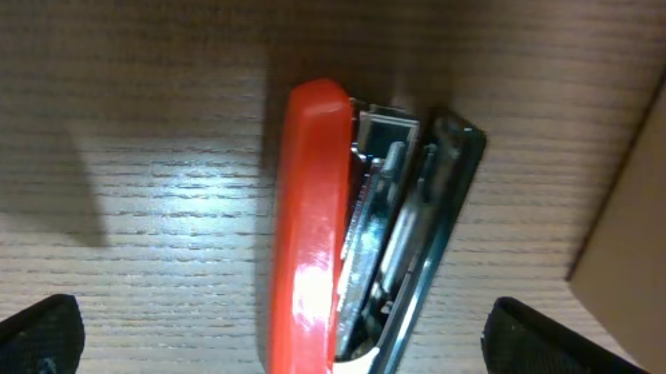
For the fingertips to be even with the red stapler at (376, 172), the arm must advance 1.3 cm.
To center on the red stapler, the arm must translate right.
The up/down offset of the red stapler from the tool axis, in the gripper's own frame, is 3.0 cm up.
